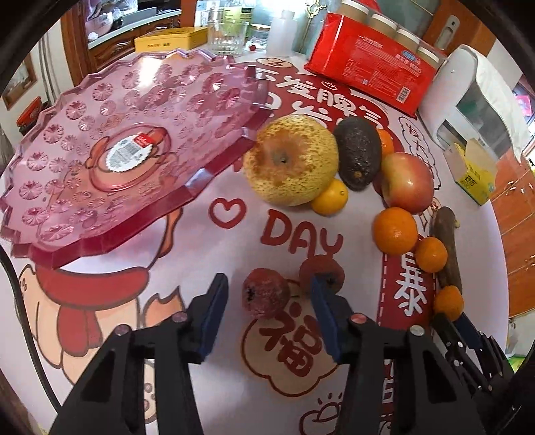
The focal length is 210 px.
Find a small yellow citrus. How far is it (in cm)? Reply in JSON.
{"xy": [329, 197], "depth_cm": 15.4}
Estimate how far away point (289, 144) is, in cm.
12.4
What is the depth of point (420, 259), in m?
0.169
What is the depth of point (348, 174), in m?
0.183
